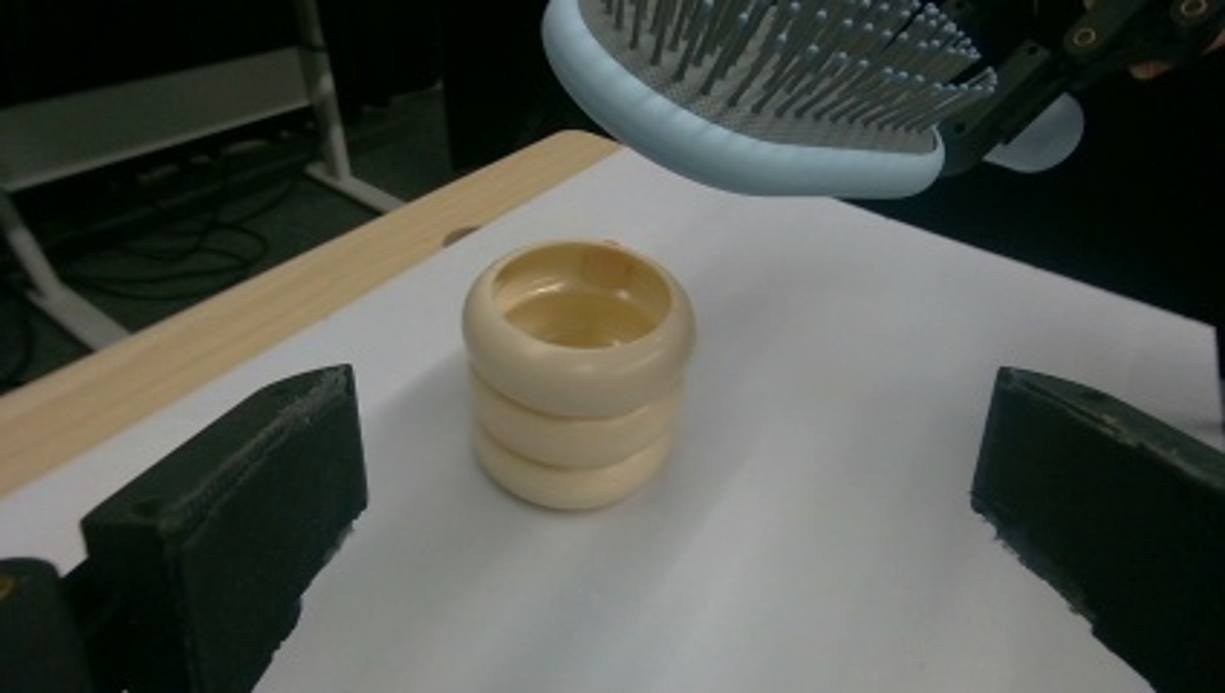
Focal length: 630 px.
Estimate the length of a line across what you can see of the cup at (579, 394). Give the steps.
Physical size ~ 12.7 cm
Edges: (579, 241), (579, 509)
Size in pixels = 509 - 241 = 268 px
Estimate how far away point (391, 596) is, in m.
0.265
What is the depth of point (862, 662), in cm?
26.3
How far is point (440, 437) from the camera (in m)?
0.329
